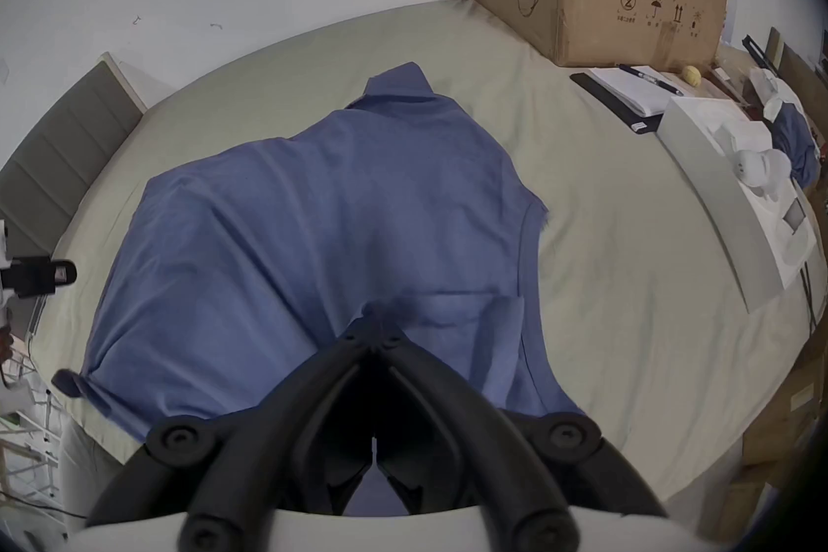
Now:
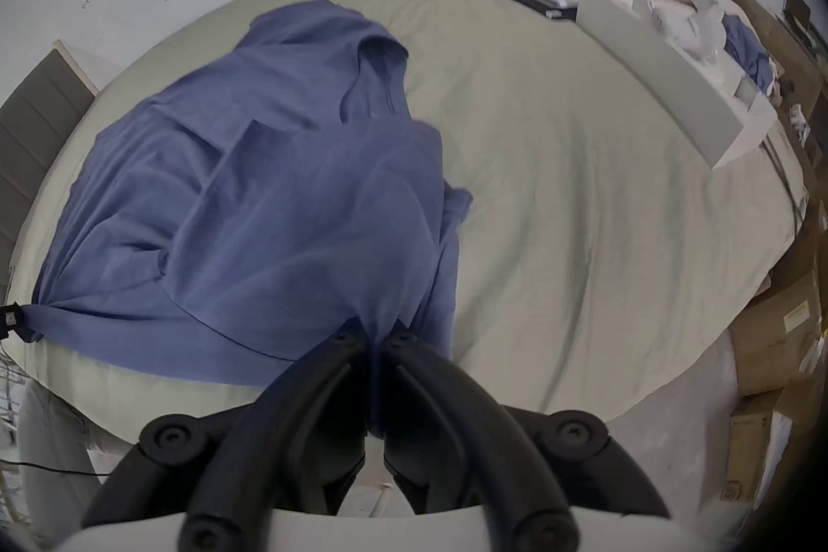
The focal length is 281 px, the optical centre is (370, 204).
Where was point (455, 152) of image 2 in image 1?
[547, 326]
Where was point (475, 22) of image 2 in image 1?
[568, 137]
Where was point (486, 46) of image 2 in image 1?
[580, 177]
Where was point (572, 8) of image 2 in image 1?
[656, 117]
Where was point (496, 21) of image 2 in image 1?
[588, 136]
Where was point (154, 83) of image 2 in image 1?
[212, 130]
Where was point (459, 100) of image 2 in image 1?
[556, 259]
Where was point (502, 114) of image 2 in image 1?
[592, 280]
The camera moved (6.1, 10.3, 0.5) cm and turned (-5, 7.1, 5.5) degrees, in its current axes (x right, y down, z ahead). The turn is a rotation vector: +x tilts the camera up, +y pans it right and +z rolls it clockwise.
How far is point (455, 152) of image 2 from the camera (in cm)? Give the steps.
Match in image 1: (547, 326)
Lens distortion: too large to triangulate
Estimated depth ≈ 19.5 cm
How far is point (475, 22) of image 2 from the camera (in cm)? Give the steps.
Match in image 1: (568, 137)
Lens distortion: too large to triangulate
Estimated depth ≈ 29.6 cm
